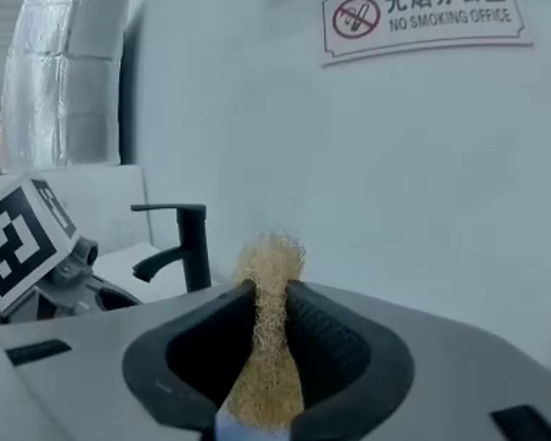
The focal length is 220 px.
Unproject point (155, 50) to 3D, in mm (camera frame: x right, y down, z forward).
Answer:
(-355, -477, 453)

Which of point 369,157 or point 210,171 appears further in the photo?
point 210,171

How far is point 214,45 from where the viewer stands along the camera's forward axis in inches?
13.01

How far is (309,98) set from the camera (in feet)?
0.858

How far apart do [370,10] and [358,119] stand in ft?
0.485

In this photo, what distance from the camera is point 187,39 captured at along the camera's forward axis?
1.215ft

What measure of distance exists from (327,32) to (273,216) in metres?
0.282

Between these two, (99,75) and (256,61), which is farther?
(99,75)

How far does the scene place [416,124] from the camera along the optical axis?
0.198m

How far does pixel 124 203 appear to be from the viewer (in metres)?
0.568

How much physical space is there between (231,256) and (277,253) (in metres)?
0.314

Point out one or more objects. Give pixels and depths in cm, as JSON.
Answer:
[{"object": "no-smoking sign", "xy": [426, 10], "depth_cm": 14.5}]

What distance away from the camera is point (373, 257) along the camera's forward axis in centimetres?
26.5

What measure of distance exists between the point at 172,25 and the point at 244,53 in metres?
0.327

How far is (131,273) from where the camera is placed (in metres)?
0.443

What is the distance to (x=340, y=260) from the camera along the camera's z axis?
0.957 feet

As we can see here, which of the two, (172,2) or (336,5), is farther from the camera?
(172,2)

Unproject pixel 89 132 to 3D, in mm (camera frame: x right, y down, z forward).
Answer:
(-542, -227, 471)
